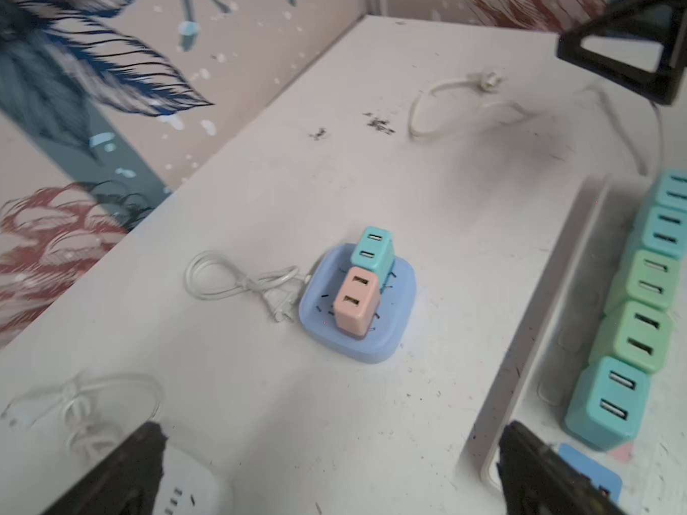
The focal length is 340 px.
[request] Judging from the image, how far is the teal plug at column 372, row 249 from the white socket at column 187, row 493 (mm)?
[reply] Around 229 mm.
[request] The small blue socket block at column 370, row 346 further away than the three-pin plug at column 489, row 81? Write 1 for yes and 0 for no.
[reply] 0
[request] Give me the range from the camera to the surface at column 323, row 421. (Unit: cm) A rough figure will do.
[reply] Around 30 cm.
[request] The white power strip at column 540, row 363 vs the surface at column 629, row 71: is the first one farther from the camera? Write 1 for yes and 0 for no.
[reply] 1
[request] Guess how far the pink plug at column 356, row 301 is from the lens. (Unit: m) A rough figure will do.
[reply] Around 0.27 m.
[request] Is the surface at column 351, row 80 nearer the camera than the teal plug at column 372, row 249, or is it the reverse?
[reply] The teal plug at column 372, row 249.
